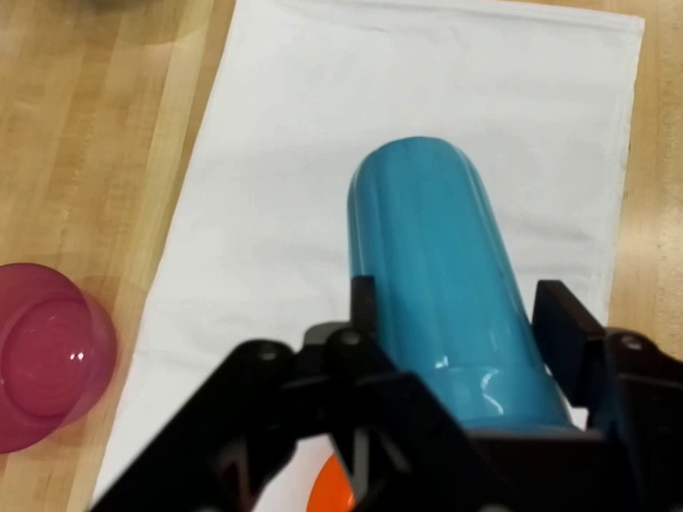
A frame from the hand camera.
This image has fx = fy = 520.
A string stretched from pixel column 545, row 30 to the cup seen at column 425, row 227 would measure 11.7 inches.
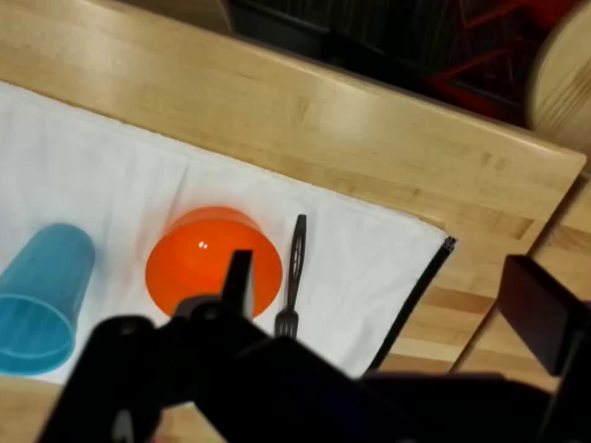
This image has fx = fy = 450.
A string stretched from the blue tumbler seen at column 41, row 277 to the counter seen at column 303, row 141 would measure 9.1 inches.
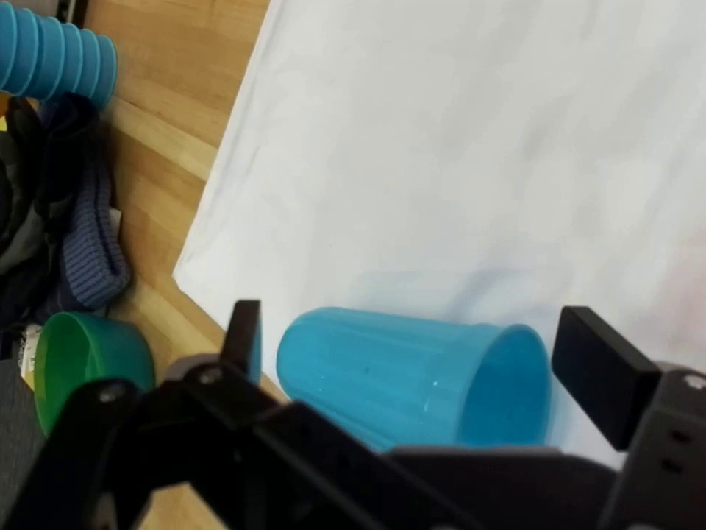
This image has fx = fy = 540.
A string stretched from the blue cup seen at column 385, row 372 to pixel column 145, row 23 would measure 15.8 inches.
